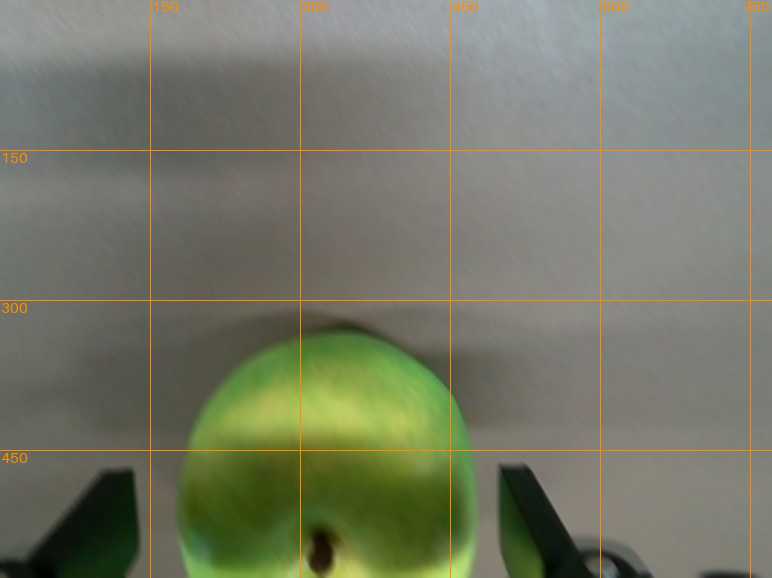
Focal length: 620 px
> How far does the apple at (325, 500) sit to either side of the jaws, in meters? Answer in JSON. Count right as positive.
{"right_m": 0.003}
